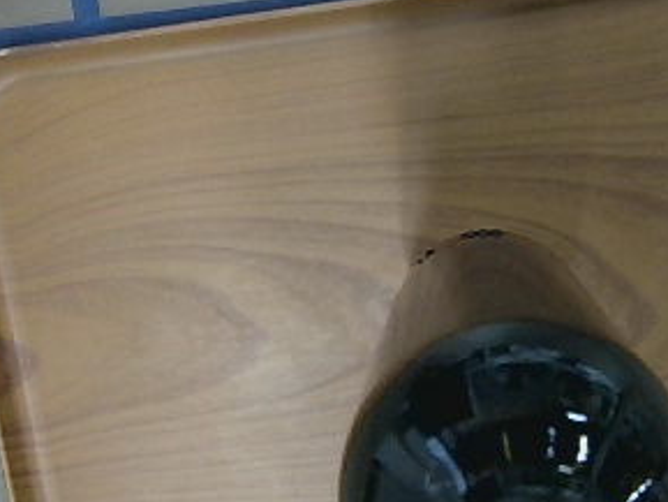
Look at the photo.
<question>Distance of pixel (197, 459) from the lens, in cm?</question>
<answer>42.7 cm.</answer>
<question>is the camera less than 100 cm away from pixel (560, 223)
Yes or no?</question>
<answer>Yes.</answer>
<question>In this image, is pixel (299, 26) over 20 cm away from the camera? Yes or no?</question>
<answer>Yes.</answer>
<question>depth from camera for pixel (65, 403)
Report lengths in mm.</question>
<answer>431 mm.</answer>
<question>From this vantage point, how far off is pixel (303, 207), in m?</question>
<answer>0.412 m.</answer>
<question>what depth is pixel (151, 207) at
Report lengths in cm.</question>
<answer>41.9 cm.</answer>
